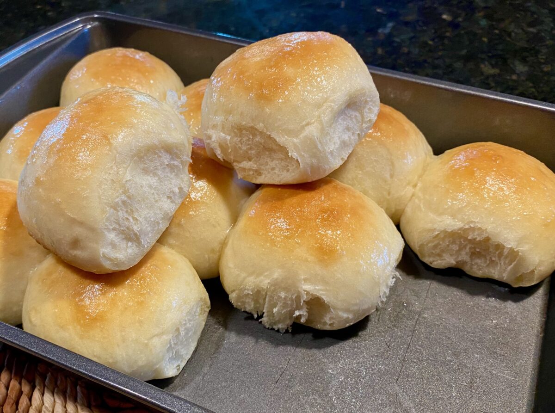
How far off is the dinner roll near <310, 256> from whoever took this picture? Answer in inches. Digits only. 9.7
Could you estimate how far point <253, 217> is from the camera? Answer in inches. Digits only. 10.3
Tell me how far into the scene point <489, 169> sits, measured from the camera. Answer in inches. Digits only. 10.8
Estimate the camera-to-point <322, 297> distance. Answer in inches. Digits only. 9.7
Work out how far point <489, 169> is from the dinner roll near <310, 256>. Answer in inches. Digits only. 3.4
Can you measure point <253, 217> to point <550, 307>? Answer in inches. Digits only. 4.9
